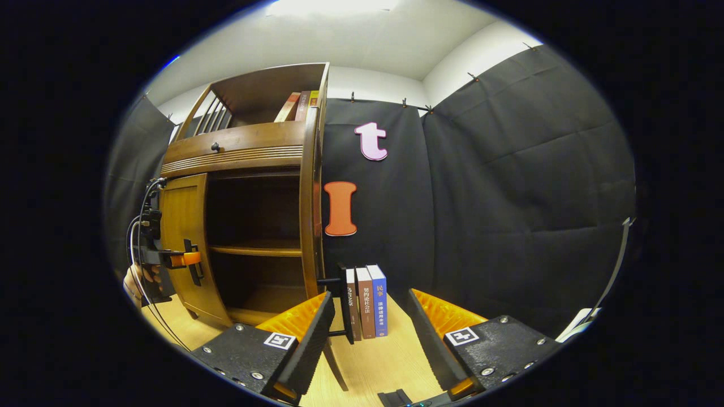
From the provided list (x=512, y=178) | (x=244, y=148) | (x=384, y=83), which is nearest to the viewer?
(x=244, y=148)

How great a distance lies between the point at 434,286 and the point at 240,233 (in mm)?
1082

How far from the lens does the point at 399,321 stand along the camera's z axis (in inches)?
21.09

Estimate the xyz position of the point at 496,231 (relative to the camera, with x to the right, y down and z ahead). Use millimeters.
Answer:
(552, 112, 600)

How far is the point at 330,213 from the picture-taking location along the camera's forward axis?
36.96 inches

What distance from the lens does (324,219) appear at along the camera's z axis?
935mm

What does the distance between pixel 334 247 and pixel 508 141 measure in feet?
3.39

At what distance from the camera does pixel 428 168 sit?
103.7cm

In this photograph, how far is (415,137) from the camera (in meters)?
1.07

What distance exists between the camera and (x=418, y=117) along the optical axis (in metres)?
1.11

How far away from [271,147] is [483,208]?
0.84 meters

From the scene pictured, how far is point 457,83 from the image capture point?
1214 mm

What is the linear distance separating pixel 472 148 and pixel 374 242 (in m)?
0.77

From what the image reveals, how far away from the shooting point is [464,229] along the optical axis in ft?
2.57

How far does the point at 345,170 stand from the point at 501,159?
31.34 inches

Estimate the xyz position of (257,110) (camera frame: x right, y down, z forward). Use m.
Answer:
(-0.631, -0.650, 0.781)

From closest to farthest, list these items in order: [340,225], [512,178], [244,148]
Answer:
[244,148] < [512,178] < [340,225]

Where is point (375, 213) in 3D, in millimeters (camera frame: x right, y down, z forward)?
(61, 39, 981)

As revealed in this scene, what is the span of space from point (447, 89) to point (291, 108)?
174.4 cm

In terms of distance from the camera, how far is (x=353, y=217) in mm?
967

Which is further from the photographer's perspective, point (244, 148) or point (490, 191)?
point (490, 191)

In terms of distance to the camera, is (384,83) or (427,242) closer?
(427,242)

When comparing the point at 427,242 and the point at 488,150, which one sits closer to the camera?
the point at 488,150
